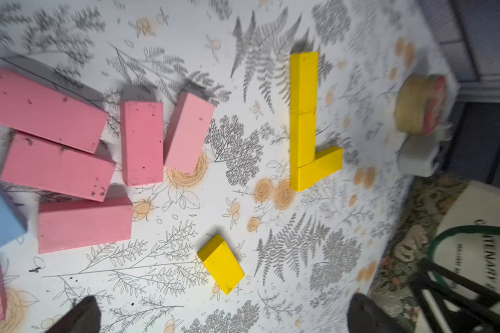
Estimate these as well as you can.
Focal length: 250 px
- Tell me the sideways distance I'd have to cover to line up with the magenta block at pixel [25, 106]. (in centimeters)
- Left 11.4cm.
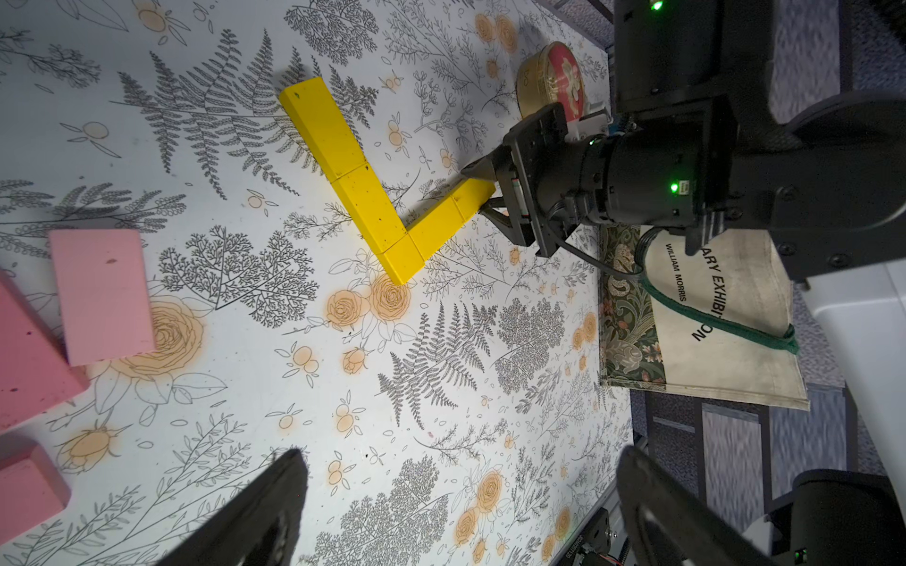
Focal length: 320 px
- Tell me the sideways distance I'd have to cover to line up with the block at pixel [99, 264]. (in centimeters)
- Left 17.2cm.
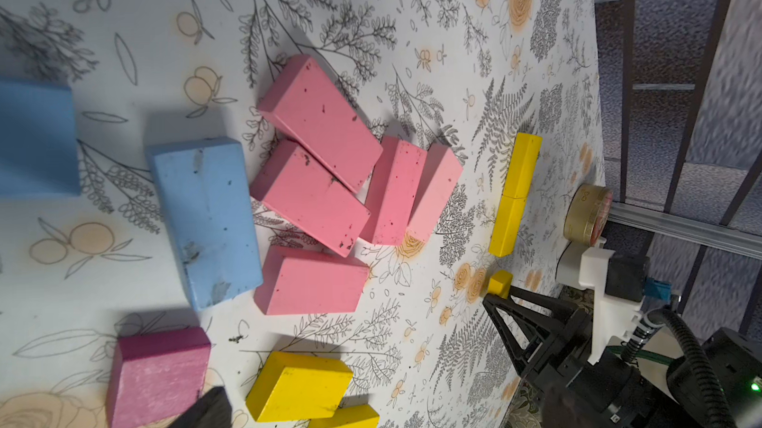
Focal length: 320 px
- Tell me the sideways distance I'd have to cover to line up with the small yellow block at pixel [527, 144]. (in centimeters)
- Right 14.1cm.
